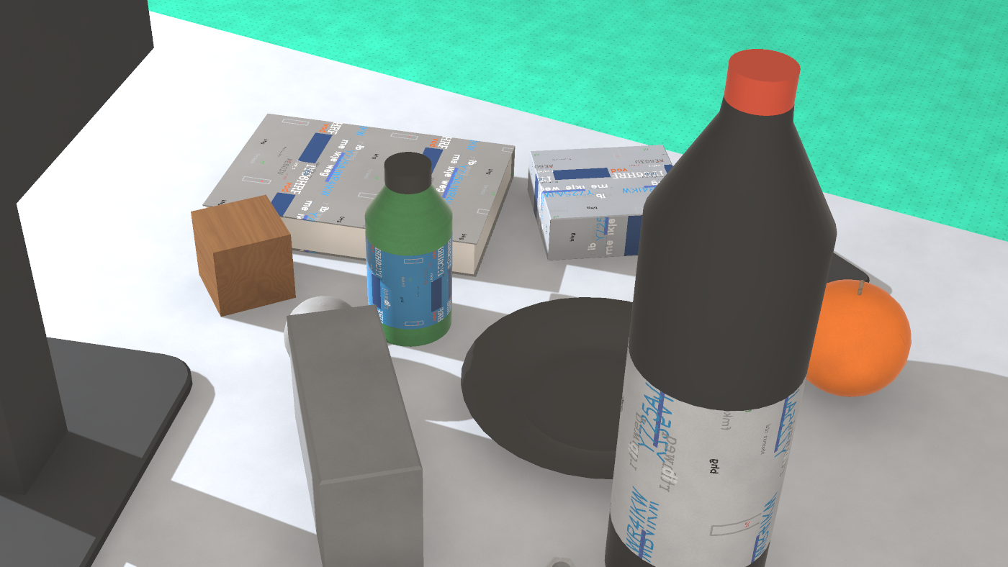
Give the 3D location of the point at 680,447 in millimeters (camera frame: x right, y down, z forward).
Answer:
(85, 79, 636)

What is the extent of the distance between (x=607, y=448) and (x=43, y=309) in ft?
1.316

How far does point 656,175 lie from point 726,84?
0.442 m

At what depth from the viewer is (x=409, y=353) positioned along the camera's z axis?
88.4cm

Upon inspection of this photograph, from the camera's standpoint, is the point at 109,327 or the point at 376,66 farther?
the point at 376,66

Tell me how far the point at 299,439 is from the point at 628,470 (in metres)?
0.228

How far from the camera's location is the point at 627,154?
3.372 feet

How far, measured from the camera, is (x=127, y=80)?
3.856ft

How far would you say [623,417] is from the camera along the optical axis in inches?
26.37

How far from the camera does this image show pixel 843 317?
82.2 cm

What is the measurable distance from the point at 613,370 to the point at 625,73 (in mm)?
2455

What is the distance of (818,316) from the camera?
615mm

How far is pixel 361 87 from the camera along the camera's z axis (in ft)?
3.867

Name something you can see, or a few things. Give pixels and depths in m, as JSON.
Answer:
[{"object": "block", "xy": [356, 440], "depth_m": 0.695}, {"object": "bottle", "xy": [410, 253], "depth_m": 0.845}]

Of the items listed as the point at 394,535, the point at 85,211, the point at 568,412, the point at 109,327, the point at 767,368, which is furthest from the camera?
the point at 85,211

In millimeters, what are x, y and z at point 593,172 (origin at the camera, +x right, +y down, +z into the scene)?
(68, -84, 1005)

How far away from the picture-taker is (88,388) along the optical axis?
0.832 metres

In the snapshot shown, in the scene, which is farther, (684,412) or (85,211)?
(85,211)
